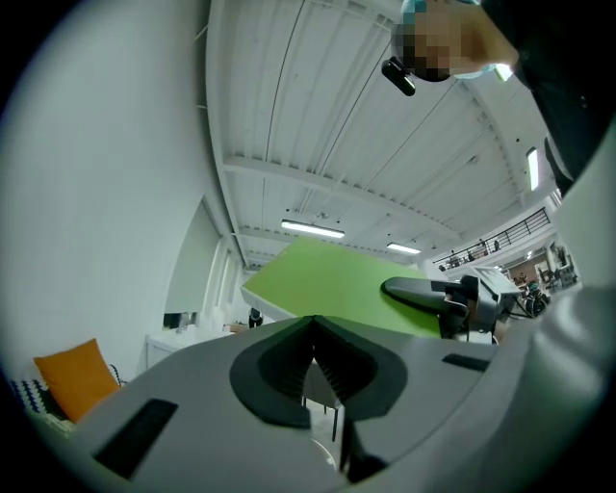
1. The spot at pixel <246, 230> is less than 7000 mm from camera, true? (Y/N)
Y.
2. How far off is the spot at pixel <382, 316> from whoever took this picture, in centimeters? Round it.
15 cm, roughly.
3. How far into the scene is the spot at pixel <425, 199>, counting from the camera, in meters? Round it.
The spot at pixel <425, 199> sits about 2.13 m away.
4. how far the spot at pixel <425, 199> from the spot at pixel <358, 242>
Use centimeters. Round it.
Straight line: 202 cm.
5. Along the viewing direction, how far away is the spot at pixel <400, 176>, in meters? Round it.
The spot at pixel <400, 176> sits about 1.80 m away.
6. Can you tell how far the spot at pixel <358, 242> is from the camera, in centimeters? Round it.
Close to 386 cm.
